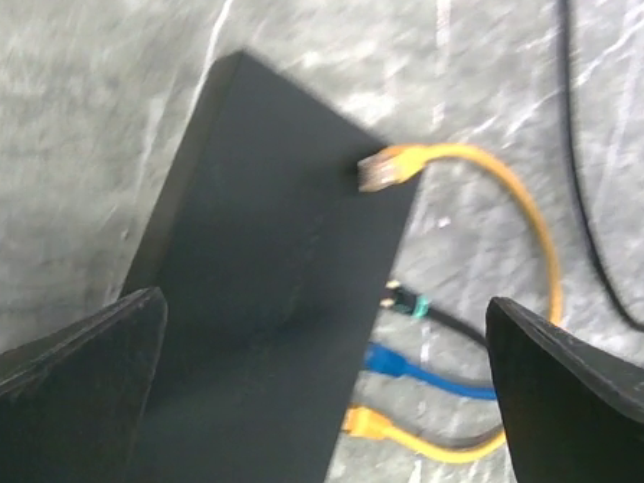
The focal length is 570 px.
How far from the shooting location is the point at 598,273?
1.284 ft

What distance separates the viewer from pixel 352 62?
256mm

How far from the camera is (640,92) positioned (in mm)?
416

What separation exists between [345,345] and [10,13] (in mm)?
165

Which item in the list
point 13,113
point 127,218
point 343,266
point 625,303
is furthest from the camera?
point 625,303

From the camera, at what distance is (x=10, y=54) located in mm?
179

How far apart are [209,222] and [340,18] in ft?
0.391

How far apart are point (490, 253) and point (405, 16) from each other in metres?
0.138

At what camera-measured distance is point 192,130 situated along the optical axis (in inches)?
8.05

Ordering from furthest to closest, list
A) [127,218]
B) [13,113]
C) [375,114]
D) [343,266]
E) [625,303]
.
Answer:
[625,303]
[375,114]
[343,266]
[127,218]
[13,113]

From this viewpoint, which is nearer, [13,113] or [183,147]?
[13,113]

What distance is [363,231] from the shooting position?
0.765 feet

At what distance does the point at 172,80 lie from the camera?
20.9 cm

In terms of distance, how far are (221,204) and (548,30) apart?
0.257 meters

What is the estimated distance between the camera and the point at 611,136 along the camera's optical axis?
1.294 ft

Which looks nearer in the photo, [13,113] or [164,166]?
[13,113]

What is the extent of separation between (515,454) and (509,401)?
1.1 centimetres

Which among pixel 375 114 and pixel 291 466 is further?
pixel 375 114

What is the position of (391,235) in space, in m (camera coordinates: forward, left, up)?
(0.242, -0.030, 0.002)

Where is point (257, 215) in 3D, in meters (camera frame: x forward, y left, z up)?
(0.204, 0.023, 0.009)

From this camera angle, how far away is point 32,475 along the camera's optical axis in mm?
90

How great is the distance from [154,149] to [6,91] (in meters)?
0.049

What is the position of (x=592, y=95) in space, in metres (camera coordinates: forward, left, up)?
(0.377, -0.186, 0.100)
